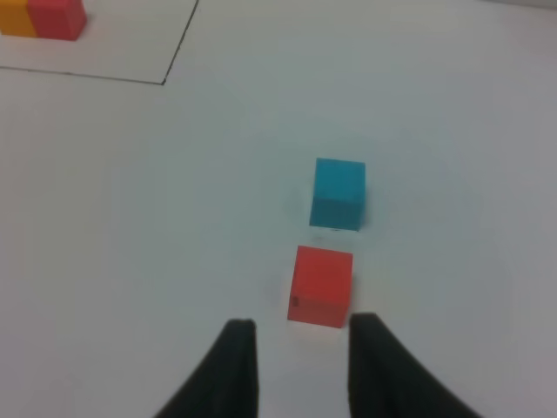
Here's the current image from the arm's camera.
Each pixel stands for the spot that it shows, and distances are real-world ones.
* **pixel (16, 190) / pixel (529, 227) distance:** 42.3cm
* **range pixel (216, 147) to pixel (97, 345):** 20.3cm
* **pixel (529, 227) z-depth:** 42.8cm
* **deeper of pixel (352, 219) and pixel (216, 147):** pixel (216, 147)
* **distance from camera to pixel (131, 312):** 37.3cm
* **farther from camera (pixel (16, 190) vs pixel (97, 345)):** pixel (16, 190)
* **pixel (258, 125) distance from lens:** 49.9cm
